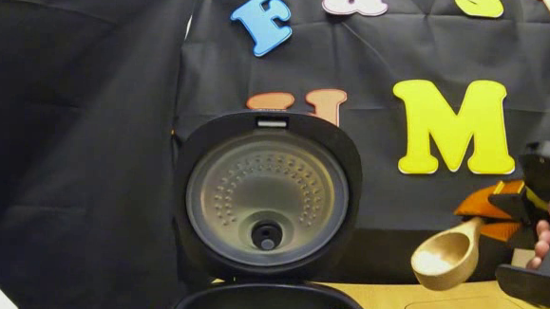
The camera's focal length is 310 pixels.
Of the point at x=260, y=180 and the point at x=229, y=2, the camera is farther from the point at x=229, y=2.
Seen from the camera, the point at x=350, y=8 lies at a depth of 0.88 meters.
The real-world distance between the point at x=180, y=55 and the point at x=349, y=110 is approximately 0.68 meters.
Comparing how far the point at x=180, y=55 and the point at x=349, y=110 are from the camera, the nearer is the point at x=349, y=110.
